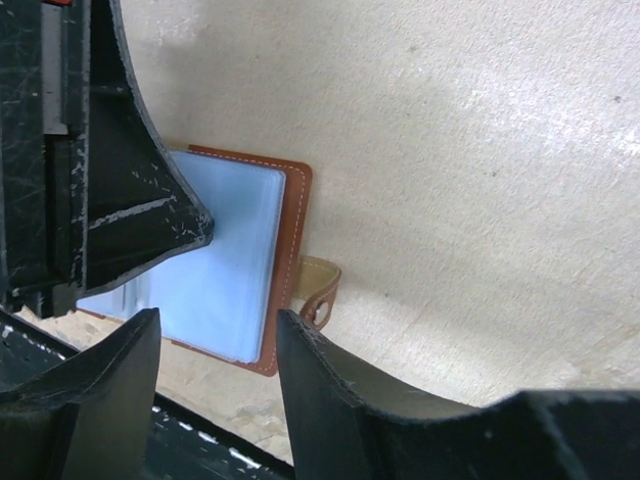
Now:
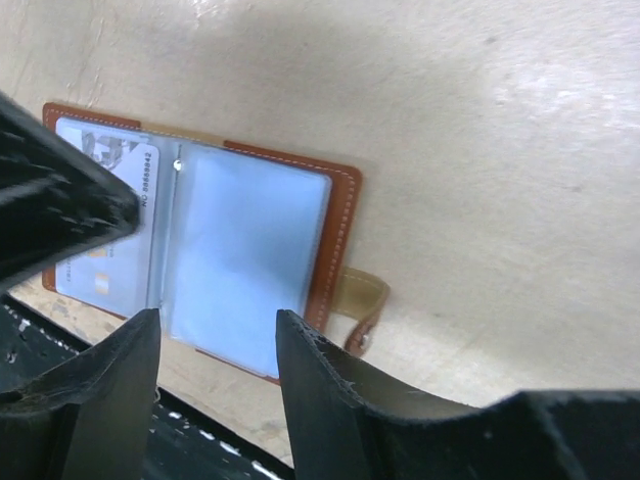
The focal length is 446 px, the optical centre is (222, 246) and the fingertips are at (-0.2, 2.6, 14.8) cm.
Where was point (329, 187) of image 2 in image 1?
[284, 182]
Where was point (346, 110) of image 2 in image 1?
[295, 113]
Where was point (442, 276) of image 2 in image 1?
[388, 258]
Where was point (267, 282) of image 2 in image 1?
[233, 272]
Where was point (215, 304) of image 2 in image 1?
[190, 297]
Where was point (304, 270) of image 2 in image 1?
[266, 259]
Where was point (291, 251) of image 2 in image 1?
[254, 243]
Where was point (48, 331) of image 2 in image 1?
[31, 336]
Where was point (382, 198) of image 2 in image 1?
[332, 190]
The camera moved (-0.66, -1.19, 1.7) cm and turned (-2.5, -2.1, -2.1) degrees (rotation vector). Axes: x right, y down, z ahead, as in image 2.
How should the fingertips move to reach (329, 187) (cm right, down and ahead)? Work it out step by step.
Same point in image 1: (284, 182)
Lens distortion: small
Corrected for the turn = (284, 182) rotated by (2.5, 2.1, 2.1) degrees = (304, 164)
Disparity in x = 304 - 329 = -25 px
Pixels from centre = 304 - 222 = 82 px
Depth = (focal length * move right - pixels from centre * move ahead) / disparity = (446 * (-0.66) - 82 * 1.7) / (-25) = (-294.36 - 139.4) / (-25) = -433.76 / (-25) = 17.4 cm
Right of the camera = (x - centre x) * depth / focal length = (329 - 222) * 17.4 / 446 = 4.2 cm
Down from the camera = (y - centre y) * depth / focal length = (187 - 246) * 17.4 / 446 = -2.3 cm
From the fingertips = (right, down, depth) - fingertips = (4.2, -2.3, 17.4) - (-0.2, 2.6, 14.8) = (4.4, -4.9, 2.6) cm
Between the fingers? no
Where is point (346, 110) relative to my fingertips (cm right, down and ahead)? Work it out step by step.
Same point in image 1: (295, 113)
Lens distortion: small
Corrected for the turn = (295, 113) rotated by (2.5, 2.1, 2.1) degrees = (318, 94)
Disparity in x = 318 - 346 = -28 px
Pixels from centre = 318 - 222 = 96 px
Depth = (focal length * move right - pixels from centre * move ahead) / disparity = (446 * (-0.66) - 96 * 1.7) / (-28) = (-294.36 - 163.2) / (-28) = -457.56 / (-28) = 16.3 cm
Right of the camera = (x - centre x) * depth / focal length = (346 - 222) * 16.3 / 446 = 4.5 cm
Down from the camera = (y - centre y) * depth / focal length = (110 - 246) * 16.3 / 446 = -5.0 cm
From the fingertips = (right, down, depth) - fingertips = (4.5, -5.0, 16.3) - (-0.2, 2.6, 14.8) = (4.7, -7.6, 1.5) cm
Between the fingers? no
